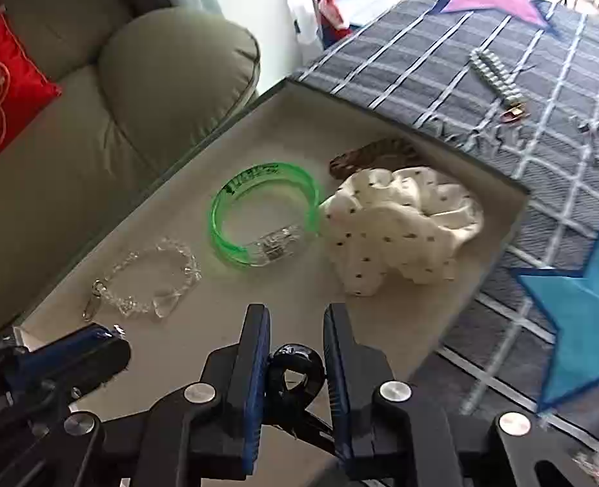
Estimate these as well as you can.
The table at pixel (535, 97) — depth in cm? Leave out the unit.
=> 28.2
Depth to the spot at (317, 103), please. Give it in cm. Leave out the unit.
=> 29.1
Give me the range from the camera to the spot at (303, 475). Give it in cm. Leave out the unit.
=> 17.9
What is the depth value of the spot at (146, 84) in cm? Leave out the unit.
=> 53.4
